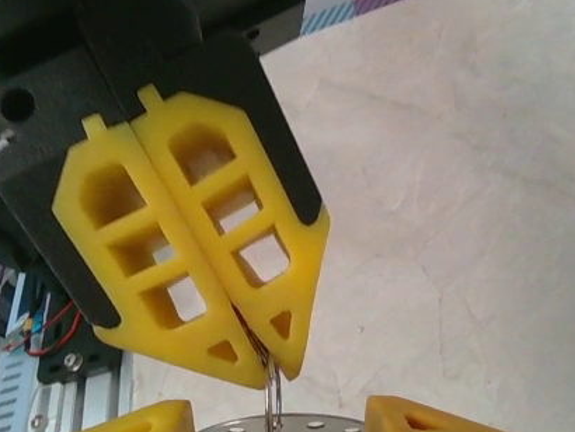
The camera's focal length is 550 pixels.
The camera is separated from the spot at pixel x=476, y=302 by 367 millimetres.
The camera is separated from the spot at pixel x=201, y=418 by 369 millimetres.
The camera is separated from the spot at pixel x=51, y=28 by 95 millimetres.
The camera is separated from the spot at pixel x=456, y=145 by 457 millimetres.
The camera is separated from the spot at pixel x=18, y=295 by 498 millimetres.
